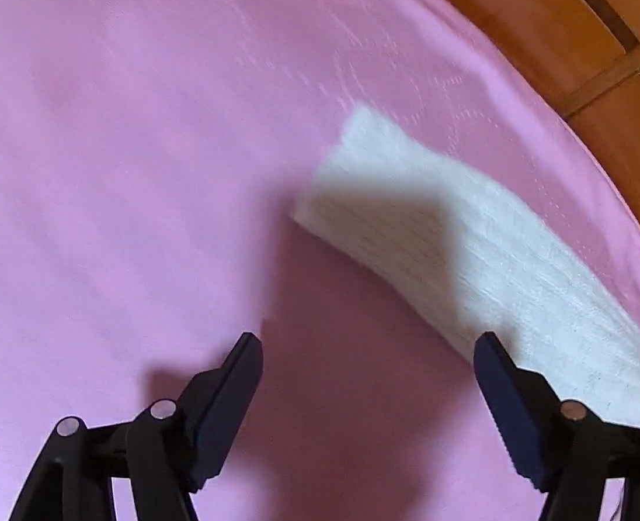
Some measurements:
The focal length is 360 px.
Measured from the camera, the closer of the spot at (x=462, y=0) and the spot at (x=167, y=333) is the spot at (x=167, y=333).
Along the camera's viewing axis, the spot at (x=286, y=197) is 16.1 cm out.
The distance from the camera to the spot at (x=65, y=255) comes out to 13.0 cm.
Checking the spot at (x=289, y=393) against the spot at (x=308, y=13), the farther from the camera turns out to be the spot at (x=308, y=13).
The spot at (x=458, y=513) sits 13.9 cm from the camera.
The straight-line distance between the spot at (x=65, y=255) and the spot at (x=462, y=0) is 42.3 cm.
